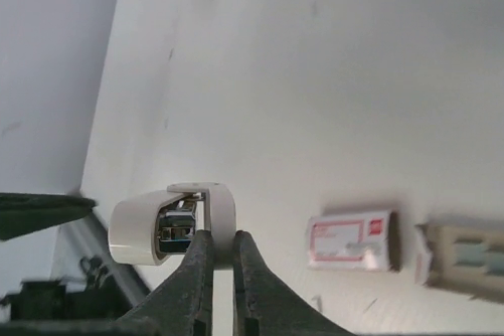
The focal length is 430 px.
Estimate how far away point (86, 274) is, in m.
0.716
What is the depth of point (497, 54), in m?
0.236
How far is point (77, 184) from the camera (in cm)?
84.2
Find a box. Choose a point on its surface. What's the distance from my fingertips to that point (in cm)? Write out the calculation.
Where the fingertips would meet: at (224, 239), depth ≈ 14.9 cm
Box: at (352, 239), depth ≈ 28.7 cm
Forward = object depth - fingertip depth = 28.7 - 14.9 = 13.8 cm
Right of the fingertips ≈ 8.3 cm
Down from the fingertips ≈ 1.6 cm
Total distance = √(forward² + right² + down²) = √(13.8² + 8.3² + 1.6²) = 16.2 cm
